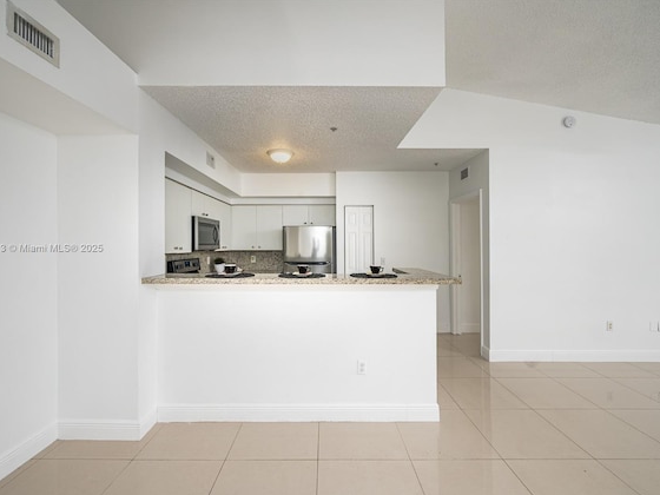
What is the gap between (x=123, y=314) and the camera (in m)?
2.33

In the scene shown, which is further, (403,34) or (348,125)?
(348,125)

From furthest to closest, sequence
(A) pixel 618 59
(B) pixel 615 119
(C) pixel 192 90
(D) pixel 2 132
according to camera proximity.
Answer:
(B) pixel 615 119
(A) pixel 618 59
(C) pixel 192 90
(D) pixel 2 132

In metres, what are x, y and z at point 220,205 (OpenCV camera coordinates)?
(-1.55, -0.59, 4.99)

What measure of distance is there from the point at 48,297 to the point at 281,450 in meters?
1.81

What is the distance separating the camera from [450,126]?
156 inches

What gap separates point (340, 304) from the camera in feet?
8.60

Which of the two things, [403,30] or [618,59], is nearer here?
[403,30]

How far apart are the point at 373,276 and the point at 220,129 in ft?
6.26

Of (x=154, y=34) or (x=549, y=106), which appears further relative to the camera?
(x=549, y=106)

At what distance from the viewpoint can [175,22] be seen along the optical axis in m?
2.30

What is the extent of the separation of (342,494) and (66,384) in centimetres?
195

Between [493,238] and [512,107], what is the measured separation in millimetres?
1483

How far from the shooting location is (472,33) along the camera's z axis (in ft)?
8.92

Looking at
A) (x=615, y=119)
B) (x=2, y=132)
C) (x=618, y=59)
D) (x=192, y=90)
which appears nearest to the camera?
(x=2, y=132)

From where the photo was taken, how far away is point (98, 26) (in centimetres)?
231

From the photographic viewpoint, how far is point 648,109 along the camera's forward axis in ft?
11.8

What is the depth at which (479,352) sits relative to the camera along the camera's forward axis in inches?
170

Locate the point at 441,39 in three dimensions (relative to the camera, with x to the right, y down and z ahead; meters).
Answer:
(0.72, -1.35, 2.29)

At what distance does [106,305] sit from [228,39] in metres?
1.93

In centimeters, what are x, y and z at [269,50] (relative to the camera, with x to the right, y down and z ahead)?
(-40, -129, 230)

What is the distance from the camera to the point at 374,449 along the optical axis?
2221 mm

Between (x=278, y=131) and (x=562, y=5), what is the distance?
2.30 m
